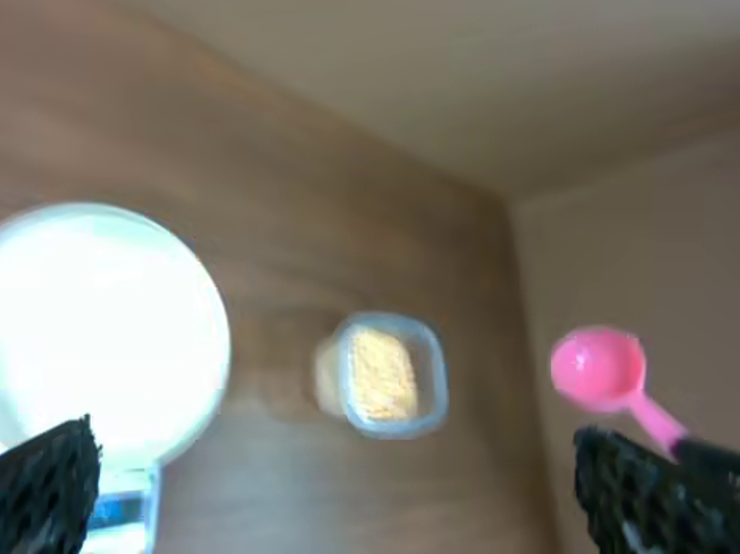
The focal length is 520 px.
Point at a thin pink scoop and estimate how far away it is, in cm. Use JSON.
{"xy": [599, 362], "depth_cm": 44.5}
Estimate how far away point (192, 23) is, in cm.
52.0
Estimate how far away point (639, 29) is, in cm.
56.3
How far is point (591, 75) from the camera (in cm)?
63.8
